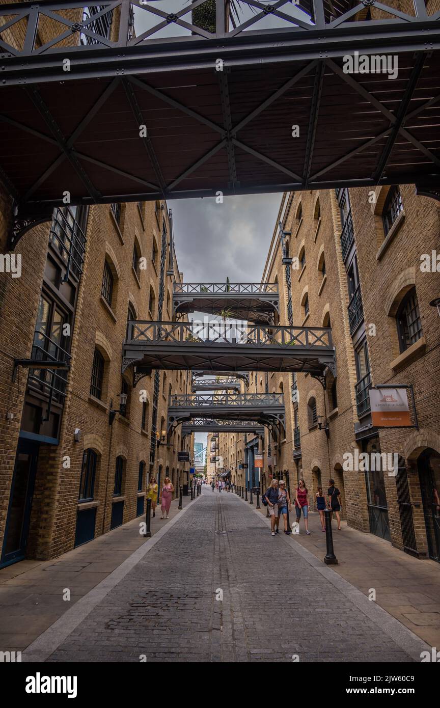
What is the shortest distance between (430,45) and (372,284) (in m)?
6.69

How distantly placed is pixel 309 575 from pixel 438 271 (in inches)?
223

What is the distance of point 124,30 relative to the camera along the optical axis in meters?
4.49

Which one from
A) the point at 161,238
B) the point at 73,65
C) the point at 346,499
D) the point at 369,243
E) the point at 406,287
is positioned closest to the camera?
the point at 73,65

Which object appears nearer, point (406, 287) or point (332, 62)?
point (332, 62)

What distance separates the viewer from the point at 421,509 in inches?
314

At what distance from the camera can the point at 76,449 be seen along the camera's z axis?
9148 millimetres

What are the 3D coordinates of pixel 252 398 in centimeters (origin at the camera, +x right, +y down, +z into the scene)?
(190, 262, 2361)

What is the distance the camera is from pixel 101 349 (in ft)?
37.8

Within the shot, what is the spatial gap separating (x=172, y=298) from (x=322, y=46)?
22416 mm

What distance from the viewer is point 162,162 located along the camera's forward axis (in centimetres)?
580

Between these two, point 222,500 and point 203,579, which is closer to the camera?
point 203,579

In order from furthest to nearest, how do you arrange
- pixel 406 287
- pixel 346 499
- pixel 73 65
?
pixel 346 499 > pixel 406 287 > pixel 73 65

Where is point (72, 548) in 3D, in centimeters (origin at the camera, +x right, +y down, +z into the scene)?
(-323, 426, 878)

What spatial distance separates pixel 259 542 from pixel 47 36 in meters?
11.6

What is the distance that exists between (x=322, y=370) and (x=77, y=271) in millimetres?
10035

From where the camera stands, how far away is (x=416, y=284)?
7.75 m

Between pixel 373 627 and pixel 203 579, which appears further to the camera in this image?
pixel 203 579

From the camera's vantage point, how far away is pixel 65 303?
8758mm

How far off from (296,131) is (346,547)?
27.9 feet

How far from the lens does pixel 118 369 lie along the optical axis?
43.5ft

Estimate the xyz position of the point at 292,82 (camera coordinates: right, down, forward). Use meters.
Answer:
(0.81, -3.06, 4.54)

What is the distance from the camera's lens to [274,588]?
6117 mm
